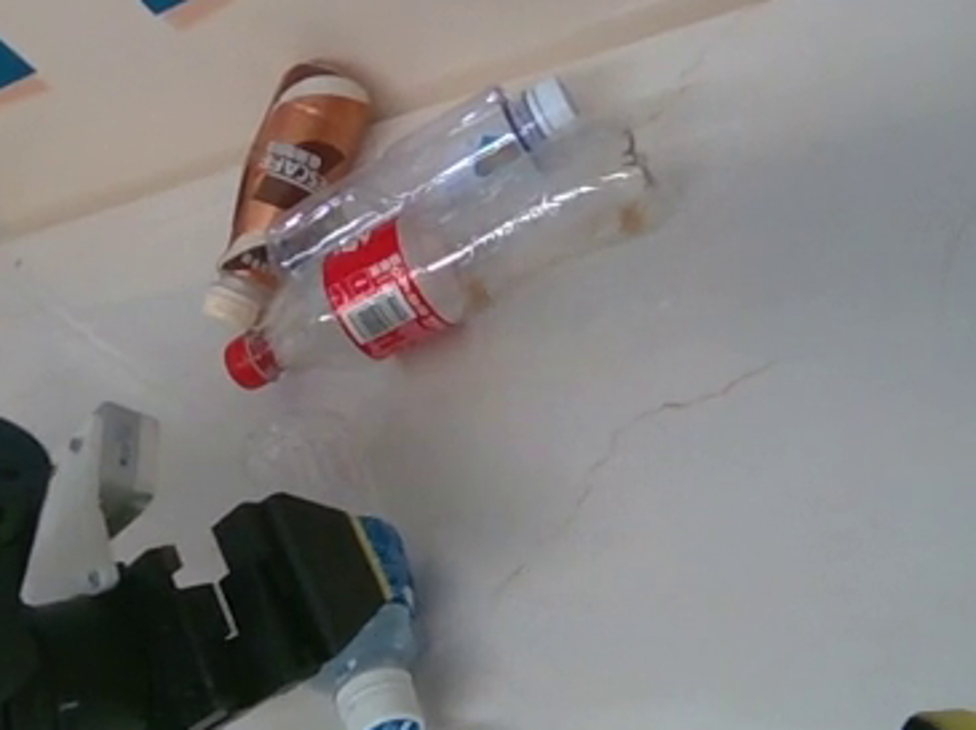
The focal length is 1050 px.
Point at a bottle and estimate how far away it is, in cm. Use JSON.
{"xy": [423, 271], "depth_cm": 50.3}
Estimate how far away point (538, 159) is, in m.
0.512
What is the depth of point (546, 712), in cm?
40.7
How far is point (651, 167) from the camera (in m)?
0.514
